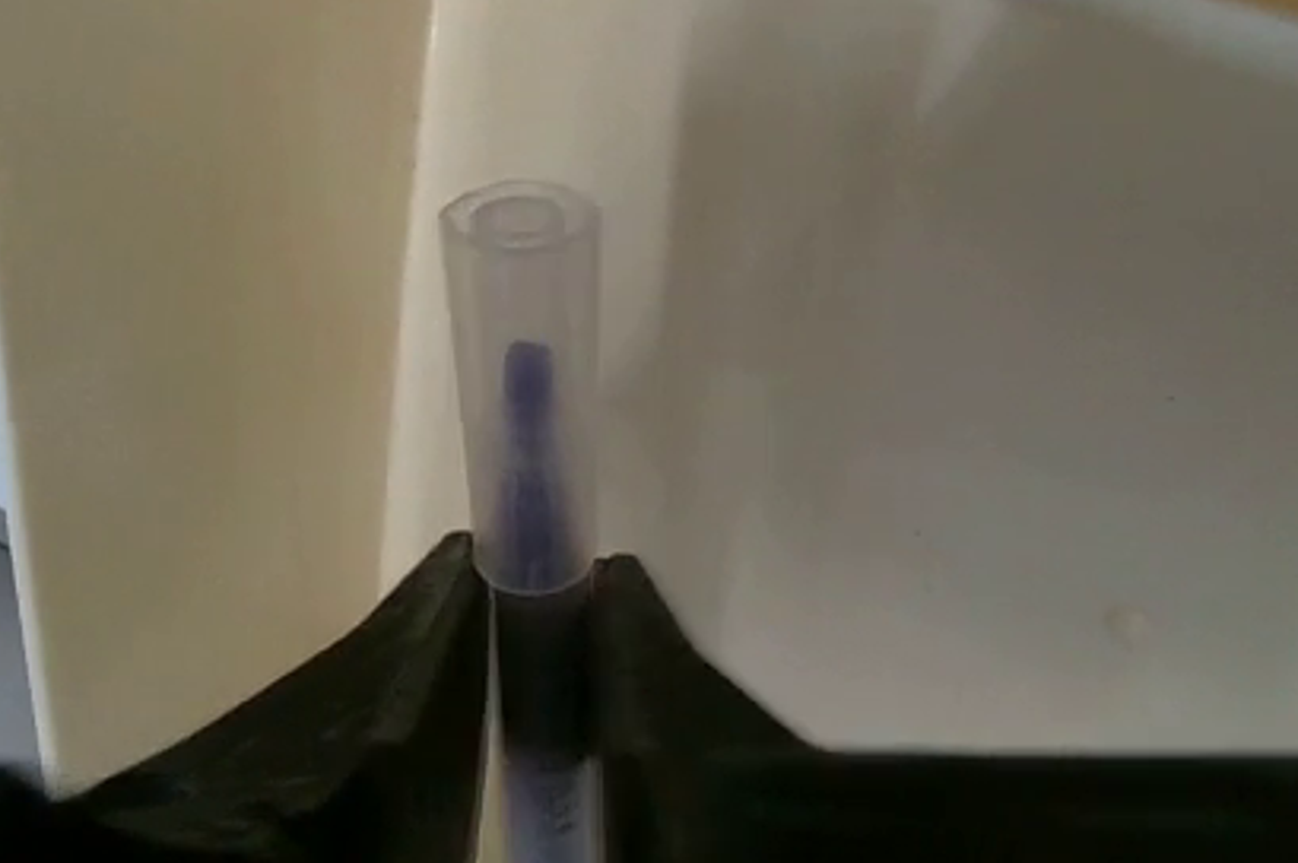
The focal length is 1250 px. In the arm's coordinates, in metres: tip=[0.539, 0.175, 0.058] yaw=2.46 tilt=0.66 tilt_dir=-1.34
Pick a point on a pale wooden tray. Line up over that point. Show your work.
Pale wooden tray: pixel (211, 141)
Spot straight below the gripper: (669, 459)
Offset right in the image: about -0.035 m
Offset up in the image: about 0.049 m
Image right, in the arm's axes = (cos(yaw), sin(yaw)) = (cos(2.46), sin(2.46)) = (-0.777, 0.630)
Image up, in the arm's axes = (-sin(yaw), cos(yaw)) = (-0.630, -0.777)
Move = offset right * image right + offset up * image up = -0.035 * (-0.777, 0.630) + 0.049 * (-0.630, -0.777) = (-0.004, -0.060) m
Target = tip + move = (0.539, 0.175) + (-0.004, -0.060) = (0.535, 0.115) m
Distance to move = sqrt((-0.004)^2 + (-0.060)^2) = 0.060 m
Lined up before the move (within 0.02 m)? 0.060 >= 0.02, so no
